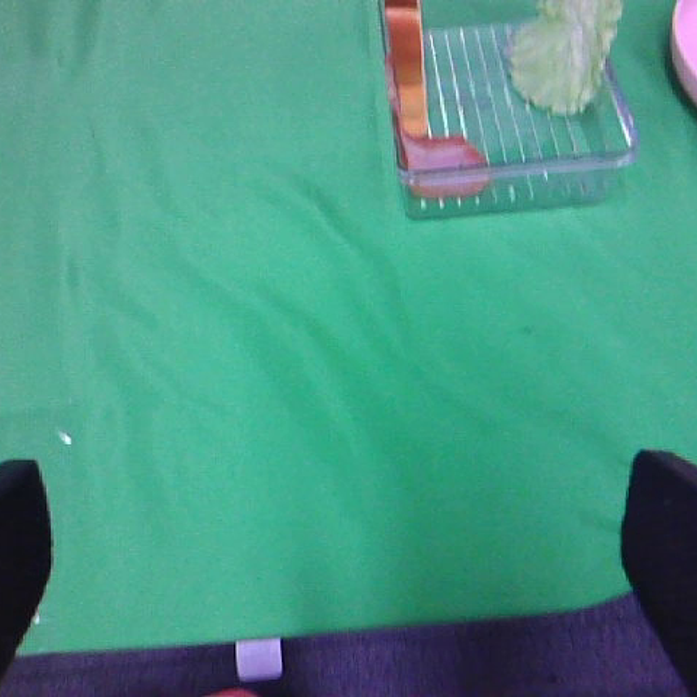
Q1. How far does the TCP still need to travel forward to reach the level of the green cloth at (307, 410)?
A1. ~23.9 centimeters.

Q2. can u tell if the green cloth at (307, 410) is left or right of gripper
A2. Left.

